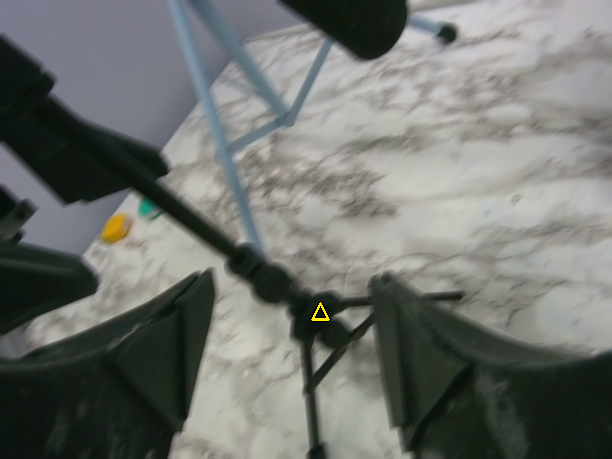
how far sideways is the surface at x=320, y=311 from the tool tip right: 1.4 centimeters
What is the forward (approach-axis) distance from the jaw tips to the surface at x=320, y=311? 3.7 centimeters
